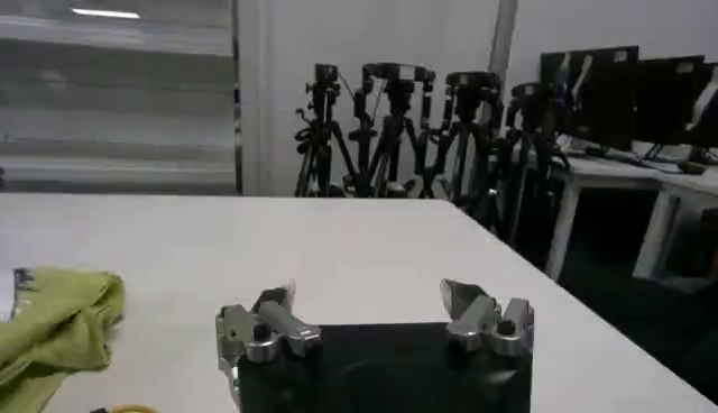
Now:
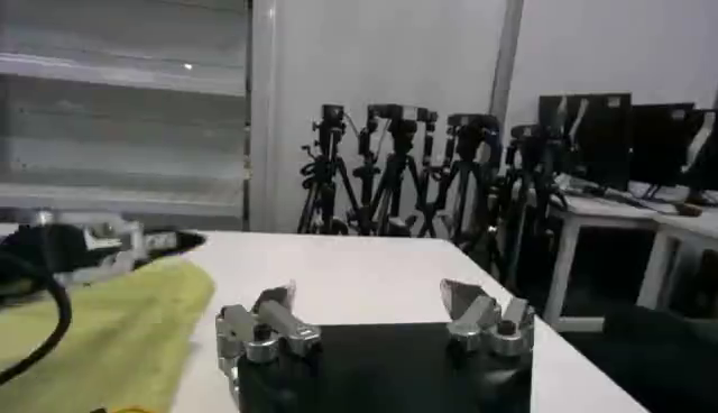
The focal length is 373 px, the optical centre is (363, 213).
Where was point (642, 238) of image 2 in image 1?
[643, 198]
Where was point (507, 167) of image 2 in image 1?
[507, 129]
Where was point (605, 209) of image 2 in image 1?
[606, 169]
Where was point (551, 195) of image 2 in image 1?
[552, 157]
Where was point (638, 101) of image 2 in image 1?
[646, 56]
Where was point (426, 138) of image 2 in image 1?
[424, 99]
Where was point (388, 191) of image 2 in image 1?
[386, 155]
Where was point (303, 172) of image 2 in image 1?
[297, 137]
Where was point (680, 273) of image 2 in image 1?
[680, 231]
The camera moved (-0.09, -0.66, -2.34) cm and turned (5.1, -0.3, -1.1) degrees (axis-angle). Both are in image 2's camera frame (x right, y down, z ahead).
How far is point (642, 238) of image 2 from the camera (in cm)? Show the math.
Match in image 1: (643, 198)
Lens distortion: small
Corrected for the turn = (643, 198) rotated by (-5.1, 0.3, 1.1) degrees = (646, 237)
Disparity in x = 646 - 642 = 4 px, too small to triangulate
Depth by eye ≈ 172.3 cm
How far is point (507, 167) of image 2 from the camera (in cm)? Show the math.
Match in image 1: (507, 129)
Lens distortion: small
Corrected for the turn = (507, 129) rotated by (-5.1, 0.3, 1.1) degrees = (508, 166)
Disparity in x = 508 - 507 = 1 px, too small to triangulate
Depth by eye ≈ 164.5 cm
